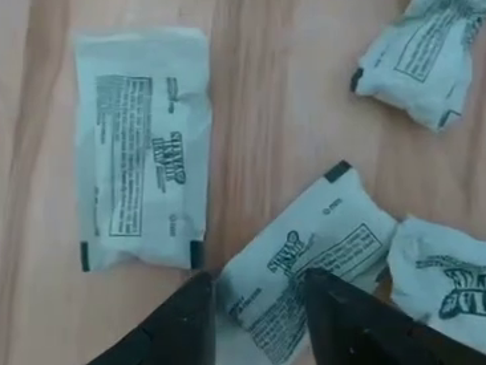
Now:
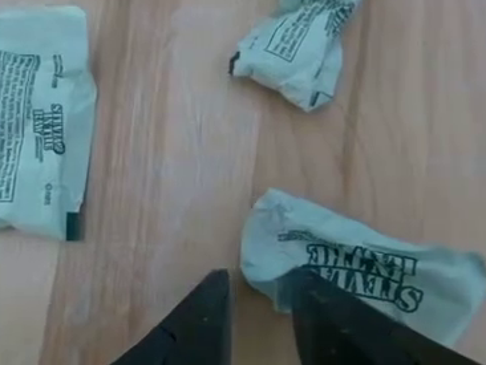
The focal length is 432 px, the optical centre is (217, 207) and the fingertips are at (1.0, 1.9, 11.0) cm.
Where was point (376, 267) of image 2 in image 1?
out of view
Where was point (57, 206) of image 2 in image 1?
[182, 237]
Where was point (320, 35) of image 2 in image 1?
[456, 50]
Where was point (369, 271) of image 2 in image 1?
out of view
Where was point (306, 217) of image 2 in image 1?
[443, 241]
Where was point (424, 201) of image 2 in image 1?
out of view
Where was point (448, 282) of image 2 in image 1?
out of view
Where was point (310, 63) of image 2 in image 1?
[444, 83]
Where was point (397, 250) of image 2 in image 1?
out of view
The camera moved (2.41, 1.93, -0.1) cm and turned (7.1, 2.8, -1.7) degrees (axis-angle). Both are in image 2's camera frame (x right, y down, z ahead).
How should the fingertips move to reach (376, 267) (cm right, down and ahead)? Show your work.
Same point in image 1: out of view, so can't triangulate
Estimated depth: about 10.0 cm
Right of the camera = (x - centre x) * depth / focal length = (376 - 217) * 10.0 / 432 = 3.7 cm
Down from the camera = (y - centre y) * depth / focal length = (267 - 207) * 10.0 / 432 = 1.4 cm
Offset = (right, down, depth) - fingertips = (3.7, 1.4, 10.0) - (1.0, 1.9, 11.0) = (2.7, -0.5, -1.0) cm
Between the fingers? maybe
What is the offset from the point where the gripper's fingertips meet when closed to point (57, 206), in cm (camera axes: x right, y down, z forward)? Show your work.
Same point in image 1: (182, 237)
Lens distortion: small
Without the rotation = (182, 237) rotated by (-7.1, -2.8, 1.7) degrees = (158, 290)
Shift in x = 158 - 57 = 101 px
Pixels from centre = 158 - 217 = -59 px
Depth = (focal length * move right - pixels from centre * move ahead) / shift = (432 * 2.41 - (-59) * (-0.1)) / 101 = (1041.12 - 5.9) / 101 = 1035.22 / 101 = 10.2 cm
Right of the camera = (x - centre x) * depth / focal length = (57 - 217) * 10.2 / 432 = -3.8 cm
Down from the camera = (y - centre y) * depth / focal length = (206 - 207) * 10.2 / 432 = 0.0 cm
Offset = (right, down, depth) - fingertips = (-3.8, 0.0, 10.2) - (1.0, 1.9, 11.0) = (-4.8, -1.9, -0.8) cm
Between the fingers? no
